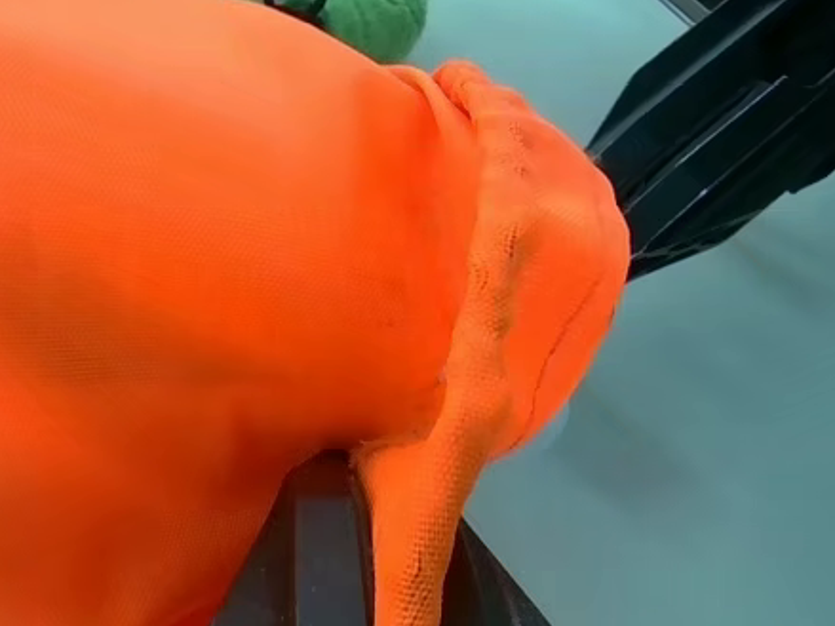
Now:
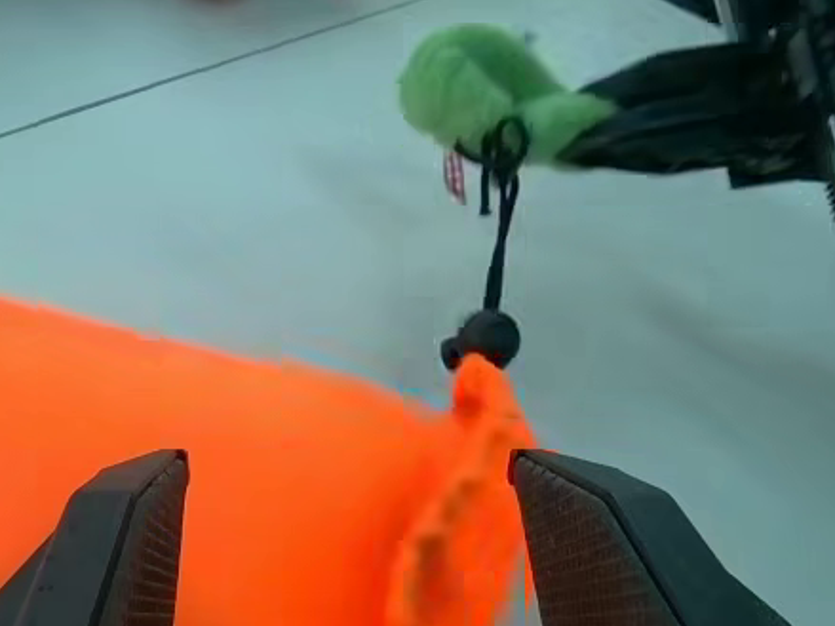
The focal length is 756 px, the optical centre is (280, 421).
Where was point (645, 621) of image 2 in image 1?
on the gripper
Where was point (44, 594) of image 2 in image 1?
on the gripper
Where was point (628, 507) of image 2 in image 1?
on the gripper
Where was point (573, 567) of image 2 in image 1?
on the gripper
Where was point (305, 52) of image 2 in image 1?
out of view
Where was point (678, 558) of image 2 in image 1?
on the gripper
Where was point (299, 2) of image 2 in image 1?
out of view
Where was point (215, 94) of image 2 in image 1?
out of view
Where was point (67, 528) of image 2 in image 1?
on the gripper
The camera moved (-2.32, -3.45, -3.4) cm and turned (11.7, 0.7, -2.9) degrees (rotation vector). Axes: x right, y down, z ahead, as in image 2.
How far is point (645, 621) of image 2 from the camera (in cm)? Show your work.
Match in image 1: it moves with the camera, so can't triangulate
Estimated depth ≈ 6.7 cm
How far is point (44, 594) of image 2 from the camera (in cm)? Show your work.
Match in image 1: it moves with the camera, so can't triangulate
Estimated depth ≈ 6.8 cm
